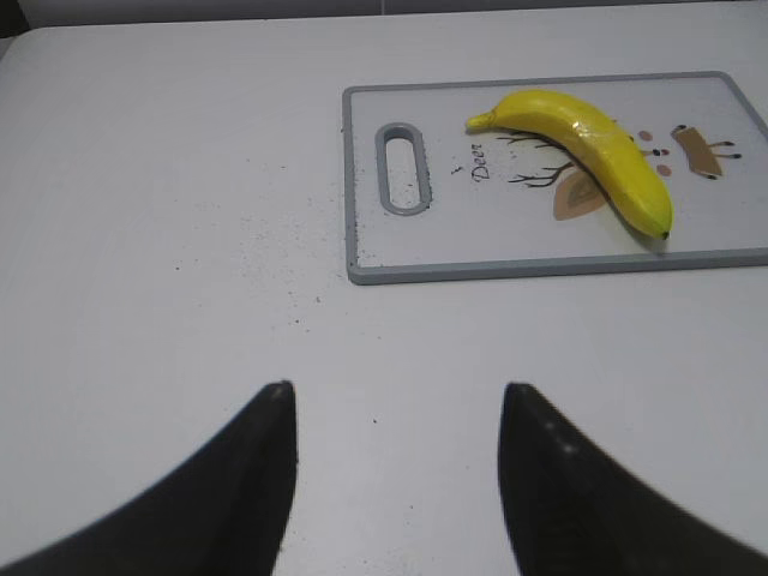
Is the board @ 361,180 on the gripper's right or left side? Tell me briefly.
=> Relative to the end effector, the board @ 361,180 falls on the left.
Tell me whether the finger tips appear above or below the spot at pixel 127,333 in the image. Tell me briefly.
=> In the image, the finger tips are below the spot at pixel 127,333.
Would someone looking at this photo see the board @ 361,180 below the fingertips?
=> No.
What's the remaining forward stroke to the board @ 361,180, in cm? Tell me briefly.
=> Looking down the gripper's axis, the fingertips are behind the board @ 361,180 by 37.1 centimetres.
